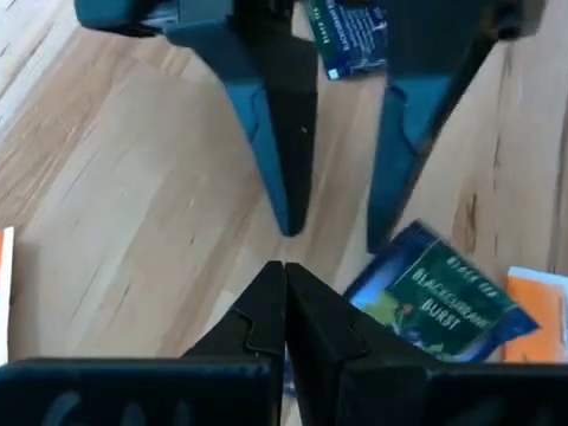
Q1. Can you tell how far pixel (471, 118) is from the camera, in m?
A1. Approximately 0.205 m.

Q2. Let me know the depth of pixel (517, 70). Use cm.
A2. I'd estimate 22.0 cm.

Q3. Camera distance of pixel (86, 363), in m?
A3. Roughly 0.033 m from the viewpoint.

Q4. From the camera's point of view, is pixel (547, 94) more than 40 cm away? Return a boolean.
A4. false

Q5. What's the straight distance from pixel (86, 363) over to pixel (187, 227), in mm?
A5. Roughly 135 mm in a straight line.

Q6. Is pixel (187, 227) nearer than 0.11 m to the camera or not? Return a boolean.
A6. false

